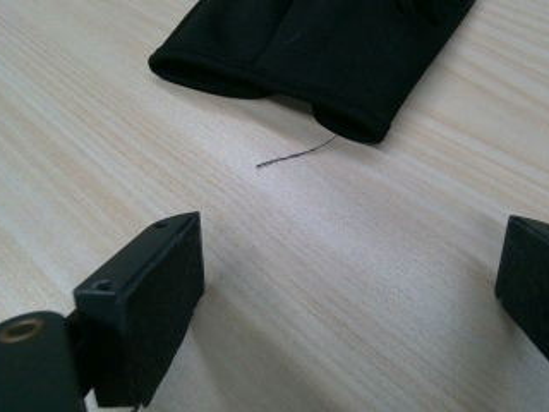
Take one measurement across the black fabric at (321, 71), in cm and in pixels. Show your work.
Actual size ≈ 10.0 cm
Opposite edges: (153, 71), (422, 71)
Size in pixels = 422 - 153 = 269 px
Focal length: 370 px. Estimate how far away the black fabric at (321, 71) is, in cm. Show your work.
Distance from the camera = focal length × actual size / size in pixels = 370 × 10.0 / 269 = 13.8 cm
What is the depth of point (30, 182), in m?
0.12
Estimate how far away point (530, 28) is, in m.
0.16
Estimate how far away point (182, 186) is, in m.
0.12
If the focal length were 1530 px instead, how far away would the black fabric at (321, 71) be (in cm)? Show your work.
Distance from the camera = focal length × actual size / size in pixels = 1530 × 10.0 / 269 = 56.9 cm
